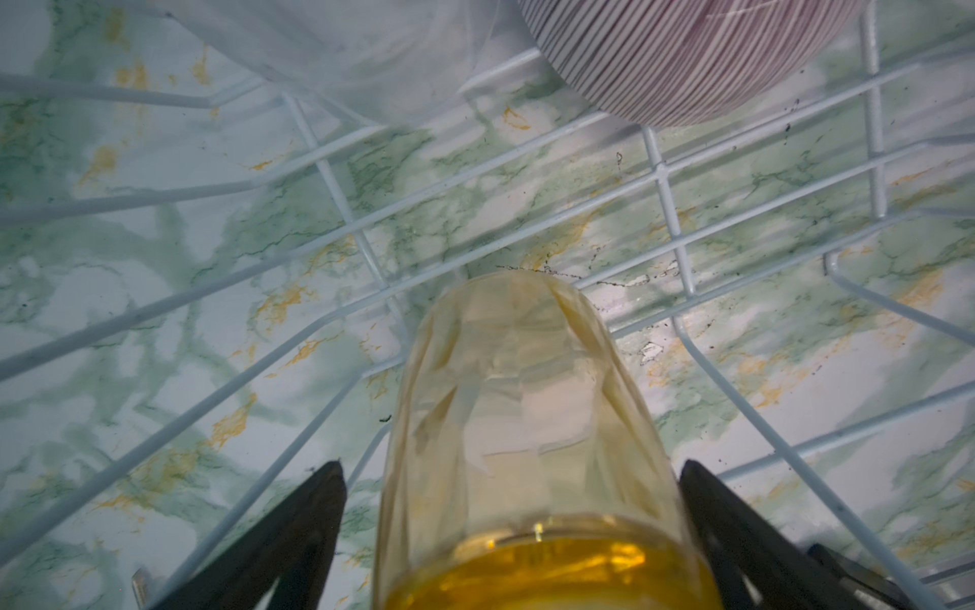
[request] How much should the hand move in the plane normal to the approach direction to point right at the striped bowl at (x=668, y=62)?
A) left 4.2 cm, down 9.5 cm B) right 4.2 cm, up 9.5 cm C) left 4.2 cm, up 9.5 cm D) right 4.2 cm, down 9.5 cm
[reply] B
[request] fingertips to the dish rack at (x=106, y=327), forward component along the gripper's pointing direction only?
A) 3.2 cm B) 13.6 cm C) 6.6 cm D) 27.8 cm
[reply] C
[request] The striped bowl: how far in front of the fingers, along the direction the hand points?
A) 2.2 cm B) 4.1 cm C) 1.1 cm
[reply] B
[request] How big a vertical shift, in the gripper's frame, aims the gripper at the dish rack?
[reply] Up 0.4 cm
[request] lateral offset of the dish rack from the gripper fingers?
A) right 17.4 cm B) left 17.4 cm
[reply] B
